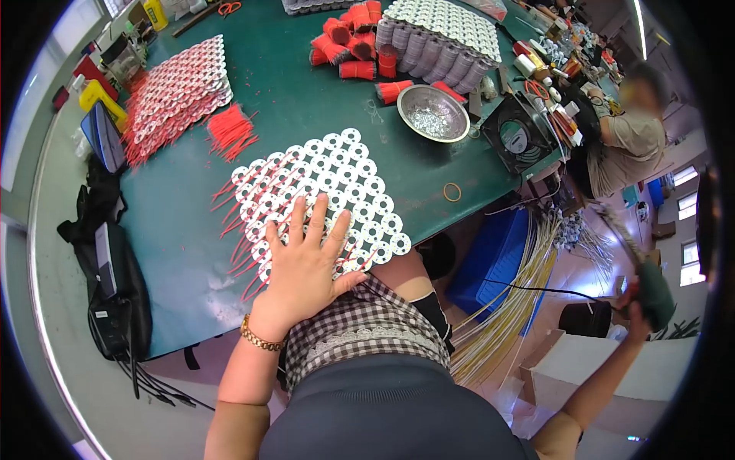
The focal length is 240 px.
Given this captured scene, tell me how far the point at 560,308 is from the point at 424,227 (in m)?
1.783

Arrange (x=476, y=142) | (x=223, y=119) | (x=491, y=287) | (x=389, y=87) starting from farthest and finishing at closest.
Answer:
(x=491, y=287), (x=476, y=142), (x=389, y=87), (x=223, y=119)

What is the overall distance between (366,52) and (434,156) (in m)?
0.225

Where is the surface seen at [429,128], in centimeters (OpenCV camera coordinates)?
(12.9, -16.6, 37.9)

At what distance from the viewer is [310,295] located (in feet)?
0.869

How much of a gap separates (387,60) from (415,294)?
442 mm

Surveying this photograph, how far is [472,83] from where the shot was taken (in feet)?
1.181

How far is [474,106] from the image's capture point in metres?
0.399

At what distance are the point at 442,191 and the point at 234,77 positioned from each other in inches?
18.17

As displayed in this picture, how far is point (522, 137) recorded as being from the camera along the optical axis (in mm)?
311

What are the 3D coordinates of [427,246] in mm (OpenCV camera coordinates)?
(346, 115, 1108)

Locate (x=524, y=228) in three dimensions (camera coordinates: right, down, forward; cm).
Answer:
(78.8, 2.7, 90.2)

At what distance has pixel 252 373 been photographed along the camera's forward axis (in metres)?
0.237

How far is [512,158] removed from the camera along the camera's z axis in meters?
0.373

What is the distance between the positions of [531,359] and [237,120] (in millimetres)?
1798

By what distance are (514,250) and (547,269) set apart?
0.239m

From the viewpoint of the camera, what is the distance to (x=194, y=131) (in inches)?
13.28

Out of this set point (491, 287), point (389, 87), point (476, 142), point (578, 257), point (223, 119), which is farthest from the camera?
point (578, 257)

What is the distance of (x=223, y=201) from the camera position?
1.032ft

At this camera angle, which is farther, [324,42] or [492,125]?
[492,125]

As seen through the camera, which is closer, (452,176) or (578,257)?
(452,176)

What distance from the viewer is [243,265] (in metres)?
0.300

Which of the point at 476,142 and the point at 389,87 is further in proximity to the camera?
the point at 476,142
